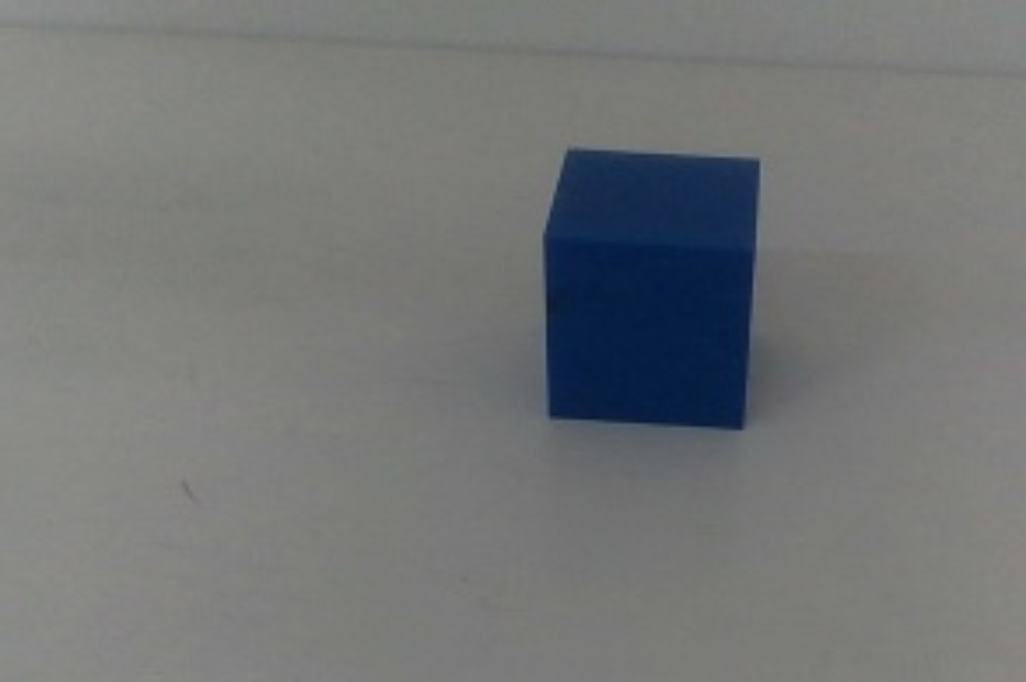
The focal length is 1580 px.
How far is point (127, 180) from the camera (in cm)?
52.3
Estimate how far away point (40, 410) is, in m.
0.413
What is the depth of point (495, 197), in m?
0.525
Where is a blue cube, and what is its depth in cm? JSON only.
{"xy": [653, 222], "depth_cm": 38.9}
